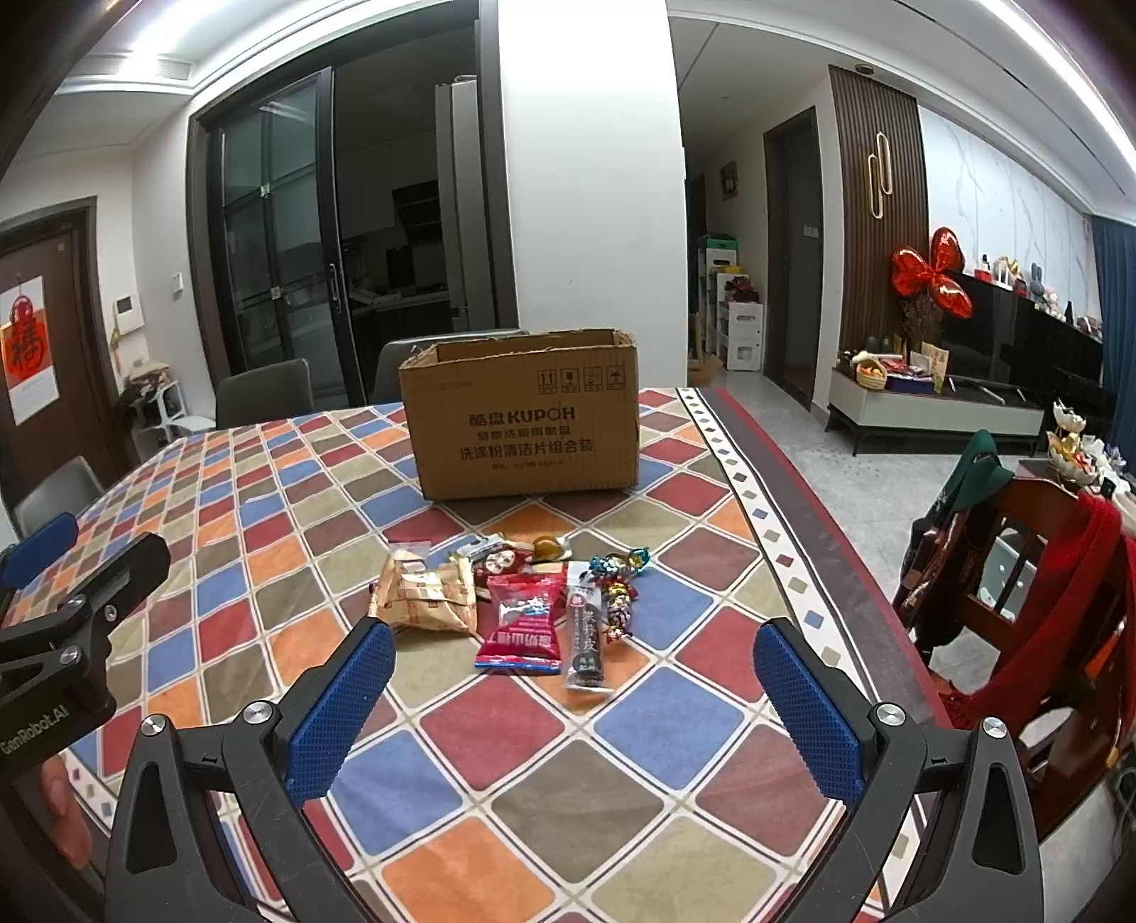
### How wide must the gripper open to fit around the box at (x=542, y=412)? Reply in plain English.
That'd be about 8.9 inches.

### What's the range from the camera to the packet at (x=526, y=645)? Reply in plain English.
Roughly 10.7 inches from the viewpoint.

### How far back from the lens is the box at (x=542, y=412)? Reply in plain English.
Roughly 16.0 inches from the viewpoint.

